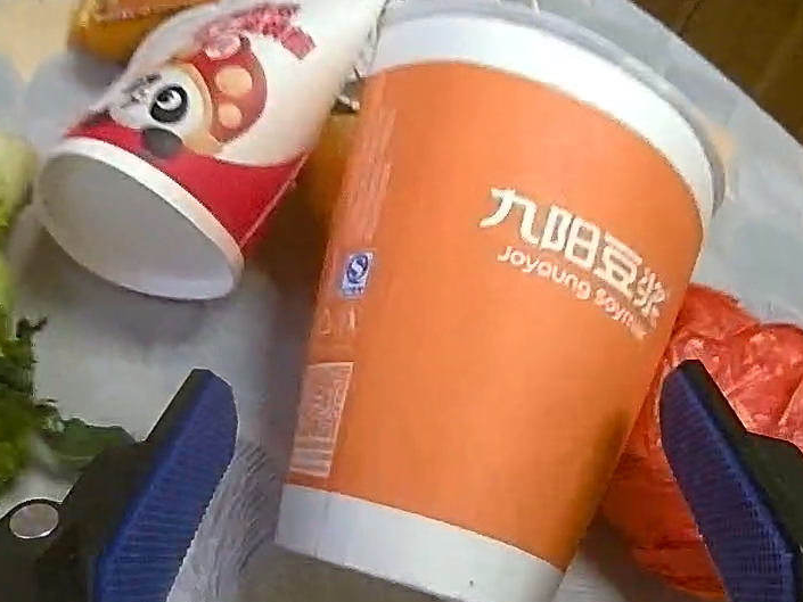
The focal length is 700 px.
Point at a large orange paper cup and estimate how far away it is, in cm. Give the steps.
Pixel: (529, 191)
Edges: (327, 254), (657, 358)
Apparent size = √((657 − 327)² + (358 − 254)²) = 346 px
Real size ≈ 6.7 cm
Distance = focal length × real size / apparent size = 700 × 6.7 / 346 = 13.6 cm
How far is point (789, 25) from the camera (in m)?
0.636
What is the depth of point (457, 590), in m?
0.093
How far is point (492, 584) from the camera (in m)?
0.095
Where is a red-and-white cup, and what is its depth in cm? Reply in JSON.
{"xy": [168, 181], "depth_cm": 12.4}
